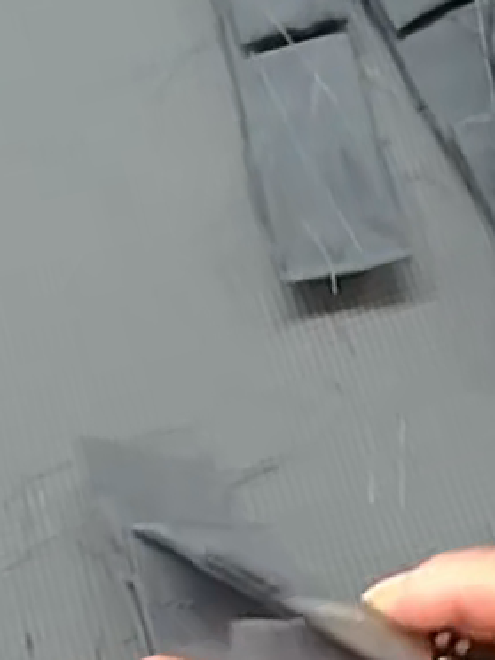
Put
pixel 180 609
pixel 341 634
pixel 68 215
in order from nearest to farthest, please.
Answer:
pixel 341 634 → pixel 180 609 → pixel 68 215

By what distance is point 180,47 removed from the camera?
1.423ft

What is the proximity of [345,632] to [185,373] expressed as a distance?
165mm

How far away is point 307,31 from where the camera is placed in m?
0.42

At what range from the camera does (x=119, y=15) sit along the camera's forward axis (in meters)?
0.44

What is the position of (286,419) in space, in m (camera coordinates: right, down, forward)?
(0.014, 0.030, 0.397)

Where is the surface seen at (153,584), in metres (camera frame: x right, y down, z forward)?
(-0.025, 0.067, 0.311)

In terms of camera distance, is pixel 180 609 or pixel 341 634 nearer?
pixel 341 634

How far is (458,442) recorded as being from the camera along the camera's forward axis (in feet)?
1.30

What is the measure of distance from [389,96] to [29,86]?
138 mm

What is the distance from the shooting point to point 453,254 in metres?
0.41

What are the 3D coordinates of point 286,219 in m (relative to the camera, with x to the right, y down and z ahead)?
(0.014, -0.039, 0.399)

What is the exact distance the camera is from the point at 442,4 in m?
0.42

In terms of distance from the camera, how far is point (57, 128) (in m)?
0.43

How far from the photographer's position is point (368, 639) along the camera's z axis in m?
0.25

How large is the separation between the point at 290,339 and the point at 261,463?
0.147 ft

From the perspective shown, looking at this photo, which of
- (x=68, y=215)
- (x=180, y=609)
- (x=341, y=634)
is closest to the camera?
(x=341, y=634)

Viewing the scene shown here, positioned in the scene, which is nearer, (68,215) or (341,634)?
(341,634)

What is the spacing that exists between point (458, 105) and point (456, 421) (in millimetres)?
119

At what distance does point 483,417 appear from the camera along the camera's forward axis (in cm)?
39.8

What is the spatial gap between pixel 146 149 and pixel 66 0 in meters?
0.07

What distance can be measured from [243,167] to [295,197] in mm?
28
